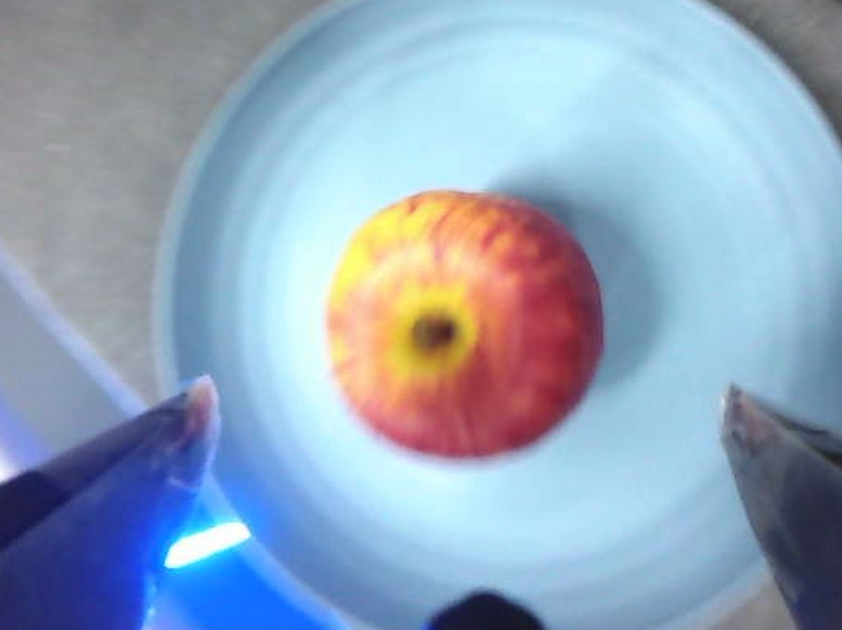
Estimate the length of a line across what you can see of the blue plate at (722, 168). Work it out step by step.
Physical size ~ 20.1 cm
Edges: (320, 590), (720, 11)
Size in pixels = sqrt((720 - 320)**2 + (590 - 11)**2) = 704 px
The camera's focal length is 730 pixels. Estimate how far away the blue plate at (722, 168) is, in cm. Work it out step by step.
Distance from the camera = focal length * physical size / size in pixels = 730 * 20.1 / 704 = 20.8 cm
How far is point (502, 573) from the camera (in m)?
0.22
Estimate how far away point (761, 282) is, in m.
0.21
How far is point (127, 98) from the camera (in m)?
0.25
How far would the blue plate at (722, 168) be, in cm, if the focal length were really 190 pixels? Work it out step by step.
Distance from the camera = focal length * physical size / size in pixels = 190 * 20.1 / 704 = 5.4 cm
